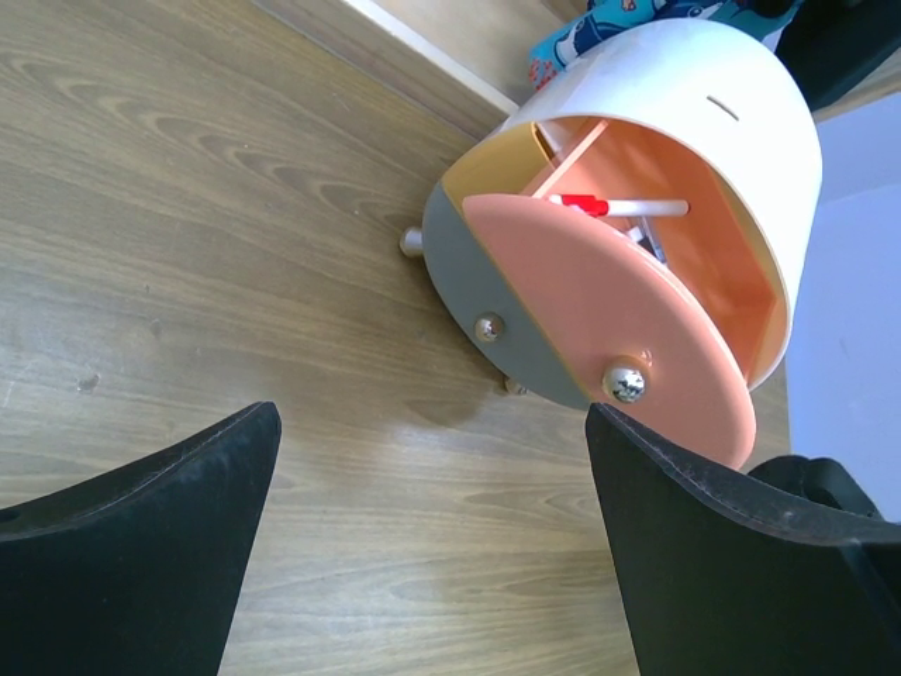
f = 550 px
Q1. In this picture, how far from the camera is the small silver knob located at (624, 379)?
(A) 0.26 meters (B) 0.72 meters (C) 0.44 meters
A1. A

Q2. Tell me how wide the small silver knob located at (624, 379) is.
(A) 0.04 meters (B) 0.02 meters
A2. B

